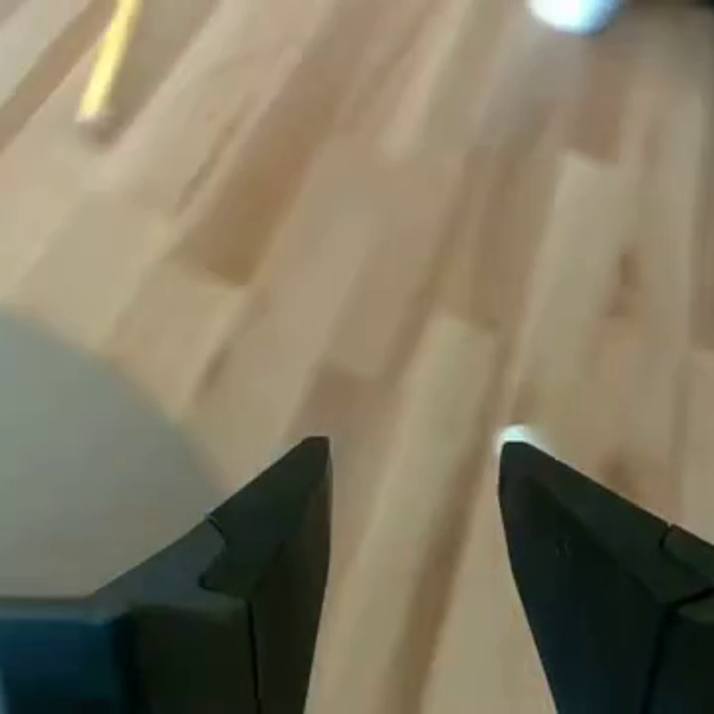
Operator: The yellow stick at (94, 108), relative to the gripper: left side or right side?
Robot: left
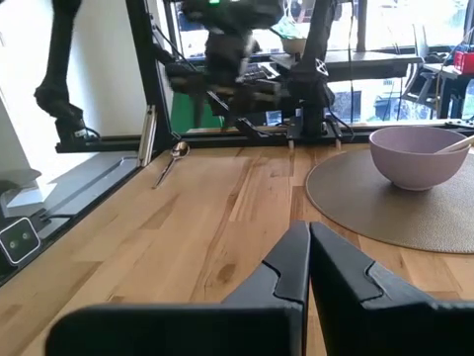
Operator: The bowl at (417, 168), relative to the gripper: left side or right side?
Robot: right
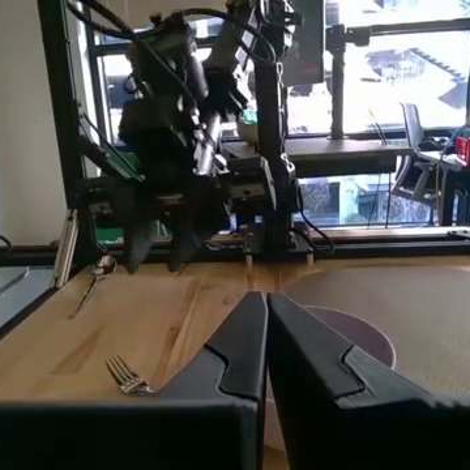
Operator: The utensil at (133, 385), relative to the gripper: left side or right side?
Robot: left
